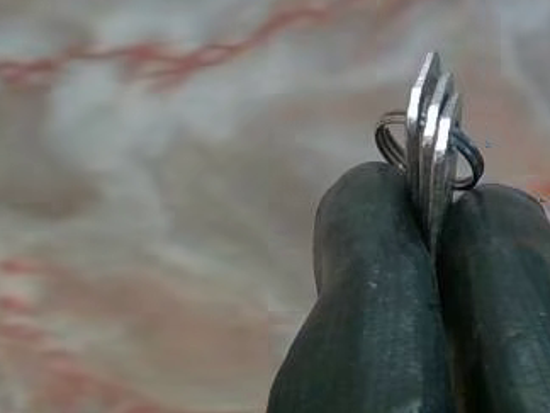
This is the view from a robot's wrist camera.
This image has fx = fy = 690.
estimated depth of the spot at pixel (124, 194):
338 mm
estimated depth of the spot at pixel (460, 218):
84 mm
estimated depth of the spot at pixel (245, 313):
367 mm
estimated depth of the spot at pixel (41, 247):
358 mm
